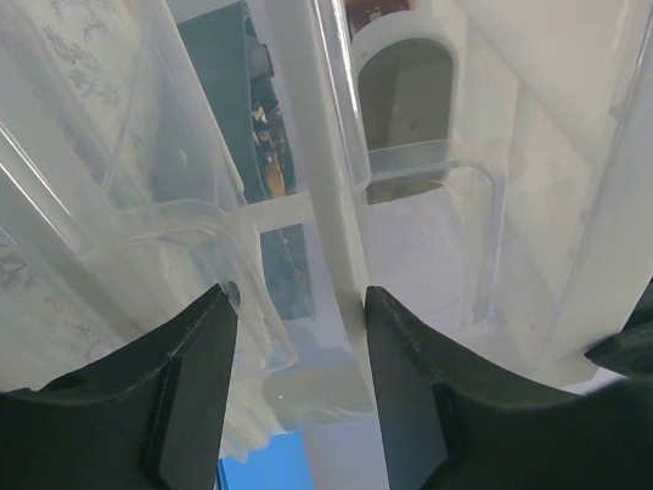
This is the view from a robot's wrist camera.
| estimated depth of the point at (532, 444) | 4.9 cm |
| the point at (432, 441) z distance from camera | 7.5 cm |
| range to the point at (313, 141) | 10.0 cm |
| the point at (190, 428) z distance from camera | 9.1 cm |
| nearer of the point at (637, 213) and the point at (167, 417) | The point at (167, 417) |
